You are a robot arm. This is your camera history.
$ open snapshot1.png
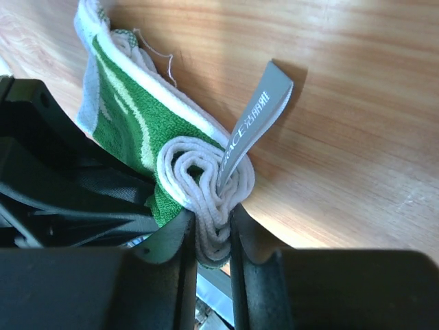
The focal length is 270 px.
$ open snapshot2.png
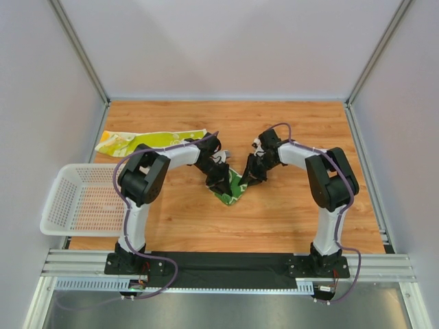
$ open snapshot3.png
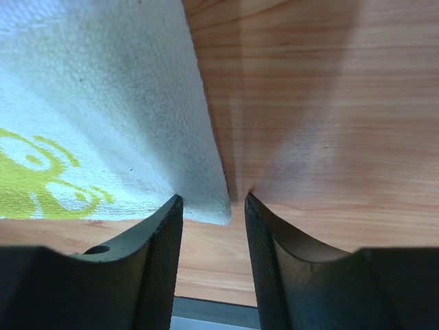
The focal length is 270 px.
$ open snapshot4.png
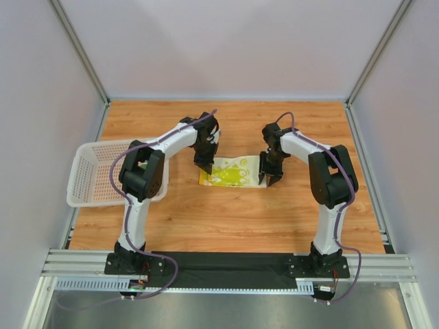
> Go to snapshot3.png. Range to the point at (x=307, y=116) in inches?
3.9
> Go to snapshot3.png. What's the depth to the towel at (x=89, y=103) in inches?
3.9
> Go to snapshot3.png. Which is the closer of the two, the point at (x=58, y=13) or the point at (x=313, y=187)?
point at (x=58, y=13)
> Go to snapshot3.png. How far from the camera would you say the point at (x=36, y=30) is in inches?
3.1
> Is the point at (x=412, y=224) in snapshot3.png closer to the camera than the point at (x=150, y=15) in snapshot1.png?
no
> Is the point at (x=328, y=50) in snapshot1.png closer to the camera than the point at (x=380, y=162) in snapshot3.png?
yes
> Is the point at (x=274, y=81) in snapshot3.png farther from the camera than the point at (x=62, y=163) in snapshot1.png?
no
